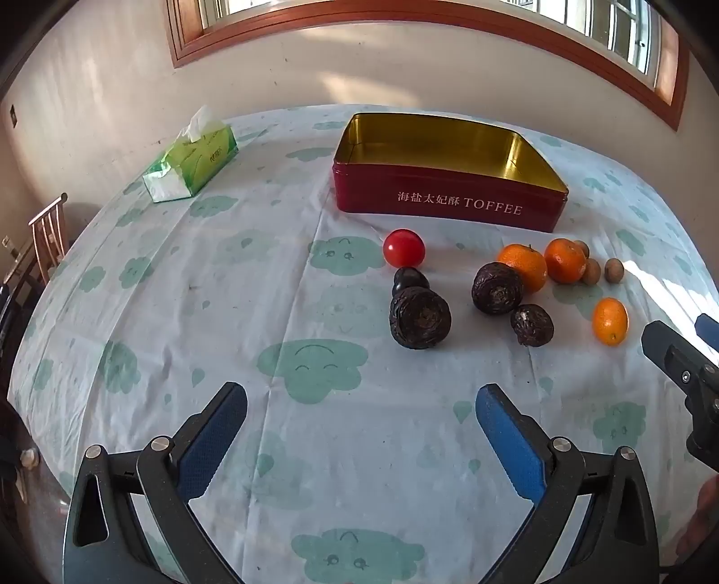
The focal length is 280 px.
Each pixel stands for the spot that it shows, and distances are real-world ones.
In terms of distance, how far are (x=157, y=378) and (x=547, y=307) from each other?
0.306 m

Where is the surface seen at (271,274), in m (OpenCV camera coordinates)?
(-0.072, -0.024, 0.213)

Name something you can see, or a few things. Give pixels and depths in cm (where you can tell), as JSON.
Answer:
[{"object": "empty red toffee tin", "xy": [450, 206], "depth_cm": 23.0}, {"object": "table", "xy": [315, 449], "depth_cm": 13.8}, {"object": "red tomato", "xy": [403, 247], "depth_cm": 19.2}, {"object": "green tissue box", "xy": [191, 163], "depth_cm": 28.0}, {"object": "wooden chair", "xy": [47, 233]}, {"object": "oval orange fruit", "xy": [610, 320]}]

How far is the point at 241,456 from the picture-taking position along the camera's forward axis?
0.440 ft

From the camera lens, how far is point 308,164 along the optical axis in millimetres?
321

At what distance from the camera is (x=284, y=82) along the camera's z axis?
1.748 feet

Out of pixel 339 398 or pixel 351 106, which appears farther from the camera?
pixel 351 106

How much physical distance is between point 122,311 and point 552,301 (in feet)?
1.284

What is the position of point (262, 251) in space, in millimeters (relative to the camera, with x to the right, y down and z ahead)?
(-86, -46, 229)

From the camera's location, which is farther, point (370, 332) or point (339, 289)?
point (339, 289)

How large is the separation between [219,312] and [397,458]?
0.162 meters

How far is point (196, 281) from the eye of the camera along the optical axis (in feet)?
0.699

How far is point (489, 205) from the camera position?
0.728 ft

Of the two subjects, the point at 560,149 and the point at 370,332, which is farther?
the point at 560,149

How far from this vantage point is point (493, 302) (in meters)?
0.171

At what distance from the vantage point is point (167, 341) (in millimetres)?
180

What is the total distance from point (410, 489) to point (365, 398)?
0.060 metres

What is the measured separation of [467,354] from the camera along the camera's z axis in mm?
167
